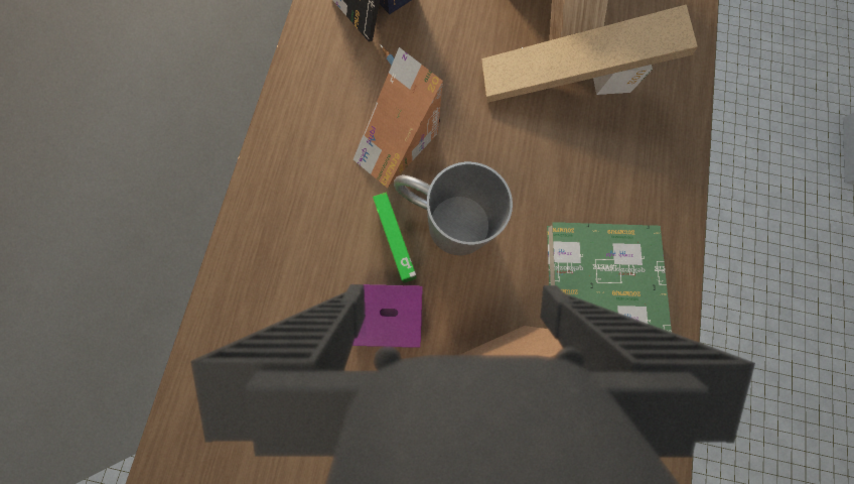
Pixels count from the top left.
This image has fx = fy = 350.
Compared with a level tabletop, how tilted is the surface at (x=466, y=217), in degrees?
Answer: 0
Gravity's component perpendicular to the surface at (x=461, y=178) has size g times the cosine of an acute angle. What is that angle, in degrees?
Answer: 87
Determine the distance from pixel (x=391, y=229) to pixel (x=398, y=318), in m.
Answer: 0.089
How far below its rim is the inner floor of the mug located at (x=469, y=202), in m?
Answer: 0.083
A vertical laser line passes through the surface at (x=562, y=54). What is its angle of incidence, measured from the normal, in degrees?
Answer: 17
